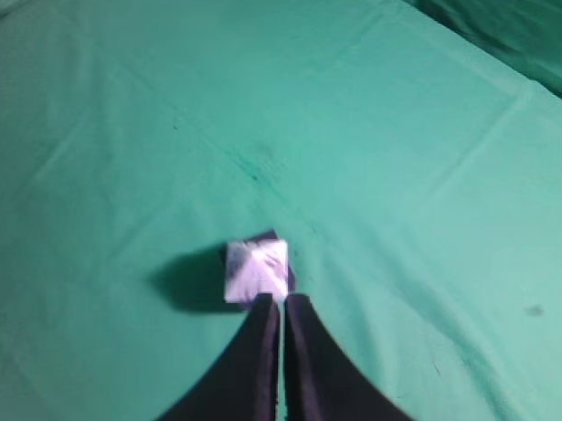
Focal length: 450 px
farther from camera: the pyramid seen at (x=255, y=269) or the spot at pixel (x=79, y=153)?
The spot at pixel (x=79, y=153)
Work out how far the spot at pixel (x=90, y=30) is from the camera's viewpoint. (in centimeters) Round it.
65 centimeters
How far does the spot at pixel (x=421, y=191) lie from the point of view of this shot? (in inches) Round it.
21 inches
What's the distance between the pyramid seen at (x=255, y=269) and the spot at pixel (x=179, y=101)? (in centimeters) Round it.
29 centimeters
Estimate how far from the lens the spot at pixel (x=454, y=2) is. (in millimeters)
621 millimeters
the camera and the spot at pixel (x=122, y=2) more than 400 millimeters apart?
Yes
